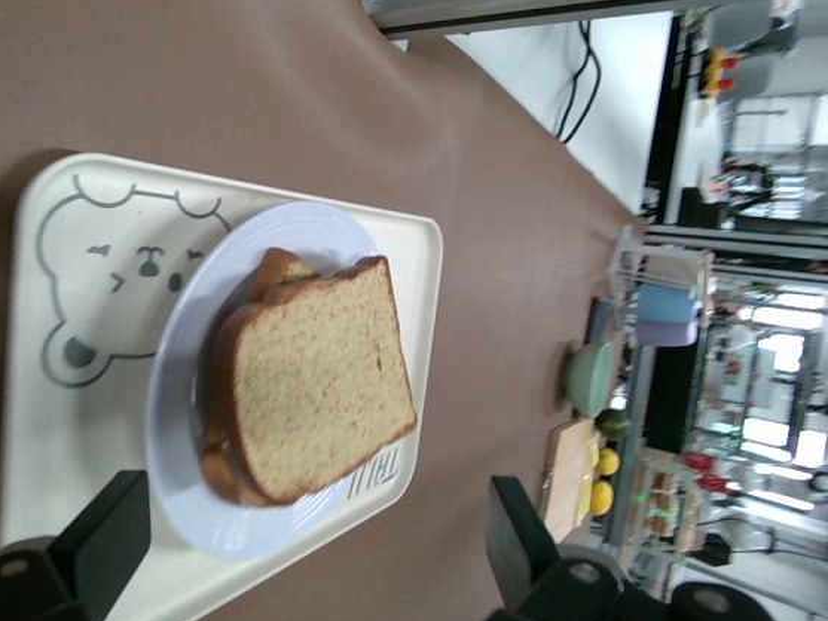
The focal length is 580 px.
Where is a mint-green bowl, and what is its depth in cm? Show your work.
Pixel: (587, 370)
Edges: (583, 412), (591, 343)
Span in pixels = sqrt((591 - 583)^2 + (412 - 343)^2) = 69 px
Physical span: about 12.2 cm
Distance from the camera = focal length * physical span / span in pixels = 580 * 12.2 / 69 = 102.6 cm
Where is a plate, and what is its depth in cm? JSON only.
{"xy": [225, 528], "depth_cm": 33.1}
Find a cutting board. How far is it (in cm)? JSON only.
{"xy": [568, 467], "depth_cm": 110.4}
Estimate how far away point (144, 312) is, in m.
0.301
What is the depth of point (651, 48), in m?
1.280
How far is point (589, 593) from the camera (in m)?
0.099
